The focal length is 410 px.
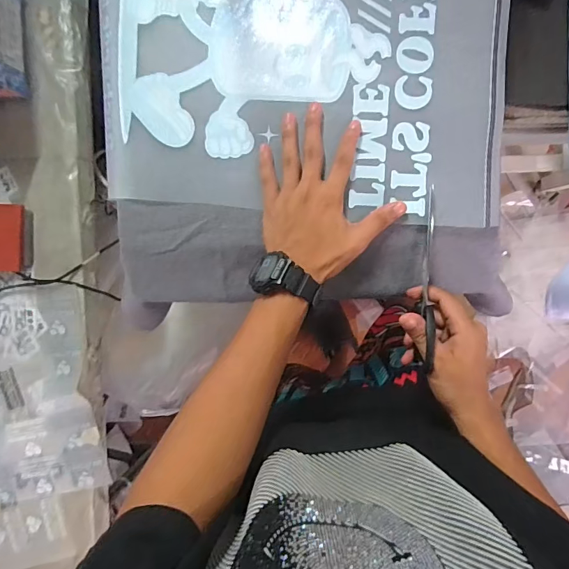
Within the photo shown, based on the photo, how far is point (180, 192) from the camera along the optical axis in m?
0.448

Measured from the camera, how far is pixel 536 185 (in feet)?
3.748

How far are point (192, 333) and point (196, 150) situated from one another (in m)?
0.505

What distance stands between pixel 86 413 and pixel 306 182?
1.507 feet

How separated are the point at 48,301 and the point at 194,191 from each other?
0.323 meters

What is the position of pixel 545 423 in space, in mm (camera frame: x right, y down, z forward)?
(832, 438, 1246)

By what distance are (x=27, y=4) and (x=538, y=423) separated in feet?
5.120

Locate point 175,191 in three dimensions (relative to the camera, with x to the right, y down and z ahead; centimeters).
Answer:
(-11.1, -10.0, 44.8)

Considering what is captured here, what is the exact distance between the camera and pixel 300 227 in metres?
0.404

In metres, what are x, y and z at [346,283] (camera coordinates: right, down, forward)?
(0.068, -0.003, 0.438)

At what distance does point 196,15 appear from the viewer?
0.428m

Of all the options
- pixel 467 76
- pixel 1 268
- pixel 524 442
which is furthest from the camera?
pixel 524 442

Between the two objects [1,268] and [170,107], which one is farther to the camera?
[1,268]

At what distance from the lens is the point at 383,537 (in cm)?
27.5

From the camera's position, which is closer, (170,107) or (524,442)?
(170,107)

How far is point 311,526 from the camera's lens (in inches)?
11.17

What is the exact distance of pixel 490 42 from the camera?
385 millimetres

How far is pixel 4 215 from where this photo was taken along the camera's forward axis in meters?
0.616

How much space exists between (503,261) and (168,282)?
1.127m

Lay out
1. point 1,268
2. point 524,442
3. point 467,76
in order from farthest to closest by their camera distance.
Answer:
point 524,442
point 1,268
point 467,76

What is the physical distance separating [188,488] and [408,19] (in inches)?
18.32

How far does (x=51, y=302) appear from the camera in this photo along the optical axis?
2.071ft

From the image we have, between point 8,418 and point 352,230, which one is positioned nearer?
point 352,230
